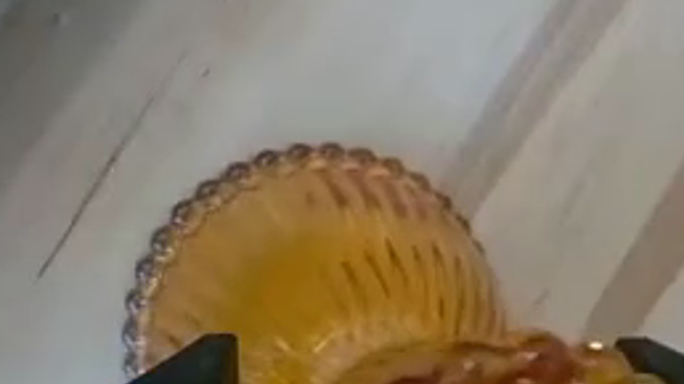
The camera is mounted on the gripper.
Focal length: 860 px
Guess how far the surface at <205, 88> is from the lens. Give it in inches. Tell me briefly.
The surface at <205, 88> lies at roughly 6 in from the camera.
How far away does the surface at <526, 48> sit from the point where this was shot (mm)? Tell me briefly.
Along the camera's viewing axis, the surface at <526, 48> is 167 mm out.
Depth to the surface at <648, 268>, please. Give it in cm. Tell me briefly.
The depth of the surface at <648, 268> is 18 cm.
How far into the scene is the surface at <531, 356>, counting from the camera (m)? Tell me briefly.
The z-distance from the camera to the surface at <531, 356> is 0.08 m.
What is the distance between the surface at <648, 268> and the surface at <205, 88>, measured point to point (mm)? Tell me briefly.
As the crow flies, the surface at <648, 268> to the surface at <205, 88> is 96 mm.
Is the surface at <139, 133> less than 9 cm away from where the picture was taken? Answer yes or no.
No.
